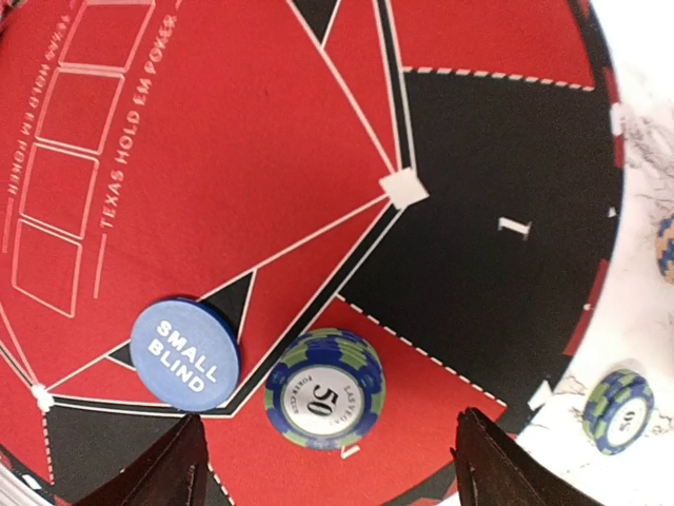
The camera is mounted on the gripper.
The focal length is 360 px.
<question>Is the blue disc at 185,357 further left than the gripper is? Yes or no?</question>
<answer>Yes.</answer>
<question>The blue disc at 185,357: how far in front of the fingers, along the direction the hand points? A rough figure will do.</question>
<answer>About 4 cm.</answer>
